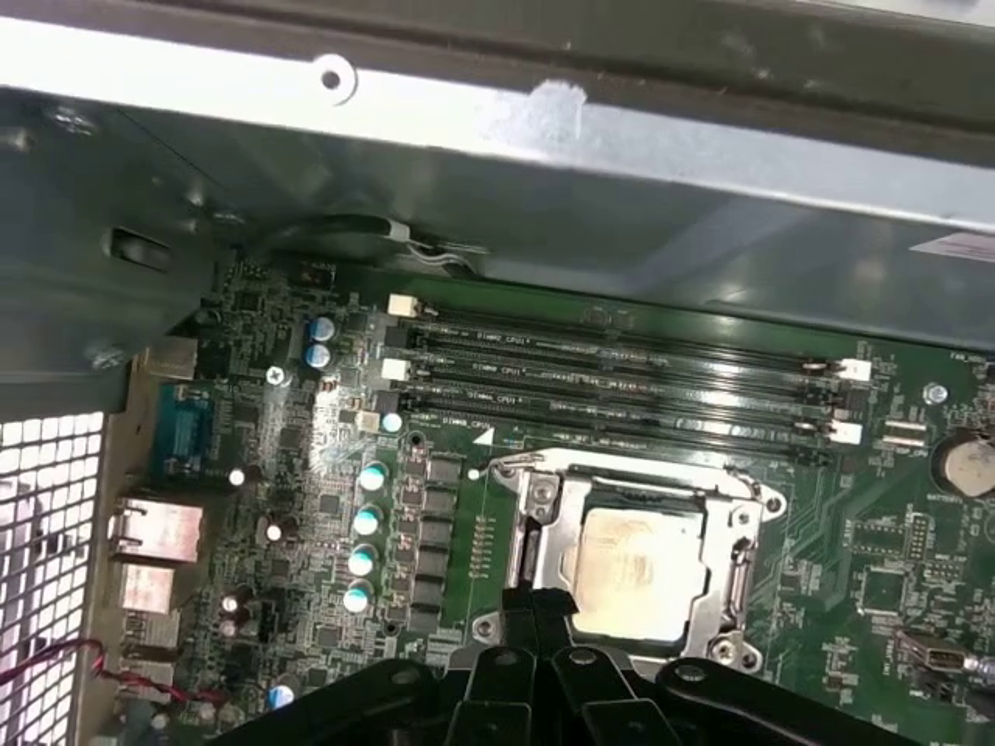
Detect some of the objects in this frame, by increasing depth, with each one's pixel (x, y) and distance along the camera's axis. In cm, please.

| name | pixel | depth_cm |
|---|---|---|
| red black cable | [47, 655] | 16.1 |
| green motherboard | [349, 423] | 21.1 |

